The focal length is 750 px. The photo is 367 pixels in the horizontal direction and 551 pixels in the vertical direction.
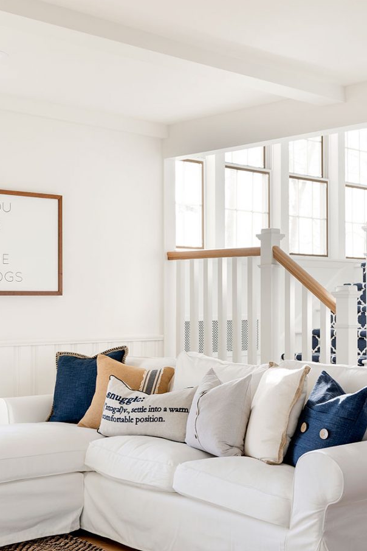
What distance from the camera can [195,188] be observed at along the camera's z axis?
6425 mm

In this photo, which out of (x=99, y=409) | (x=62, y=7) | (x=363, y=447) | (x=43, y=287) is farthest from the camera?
(x=43, y=287)

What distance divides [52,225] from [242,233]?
211 centimetres

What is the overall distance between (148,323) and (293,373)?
2640 millimetres

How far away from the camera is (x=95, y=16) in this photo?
3568 mm

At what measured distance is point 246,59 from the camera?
4.19 meters

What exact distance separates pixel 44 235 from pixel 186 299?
4.92ft

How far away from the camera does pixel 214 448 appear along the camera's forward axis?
334 cm

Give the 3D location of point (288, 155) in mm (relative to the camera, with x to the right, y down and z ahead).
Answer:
(1008, -1144, 7164)

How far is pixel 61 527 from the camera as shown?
12.1 ft

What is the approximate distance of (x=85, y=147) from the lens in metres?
5.48

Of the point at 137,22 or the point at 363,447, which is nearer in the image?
the point at 363,447

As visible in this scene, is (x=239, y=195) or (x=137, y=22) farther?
(x=239, y=195)

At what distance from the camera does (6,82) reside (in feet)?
15.4

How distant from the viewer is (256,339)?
529 cm

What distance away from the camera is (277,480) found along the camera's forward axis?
2.91 m

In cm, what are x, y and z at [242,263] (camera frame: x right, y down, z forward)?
(52, -11, 650)

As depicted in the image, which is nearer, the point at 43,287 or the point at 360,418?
the point at 360,418

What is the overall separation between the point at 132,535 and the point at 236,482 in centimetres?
74

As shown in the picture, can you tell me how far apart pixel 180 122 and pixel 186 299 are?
1442 mm

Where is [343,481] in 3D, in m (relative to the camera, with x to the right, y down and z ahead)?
(0.58, 0.74, 2.69)

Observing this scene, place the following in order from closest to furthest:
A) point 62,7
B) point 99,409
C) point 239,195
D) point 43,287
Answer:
point 62,7 → point 99,409 → point 43,287 → point 239,195

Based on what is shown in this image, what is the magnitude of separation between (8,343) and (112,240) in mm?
1141
